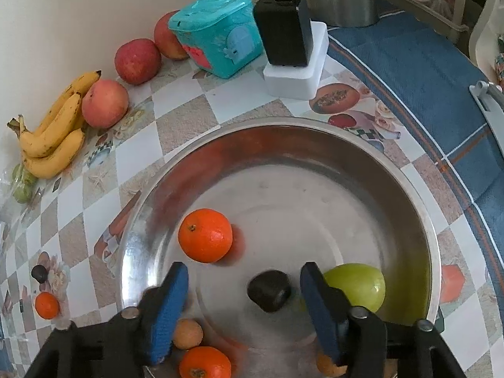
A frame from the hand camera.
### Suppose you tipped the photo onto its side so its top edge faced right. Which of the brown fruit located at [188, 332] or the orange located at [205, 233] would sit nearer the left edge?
the brown fruit

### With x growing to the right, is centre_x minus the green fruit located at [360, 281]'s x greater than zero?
no

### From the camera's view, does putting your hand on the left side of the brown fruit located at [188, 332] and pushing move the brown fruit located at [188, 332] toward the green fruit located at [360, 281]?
yes

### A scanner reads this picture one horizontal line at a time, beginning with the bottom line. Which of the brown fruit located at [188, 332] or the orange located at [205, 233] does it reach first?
the brown fruit

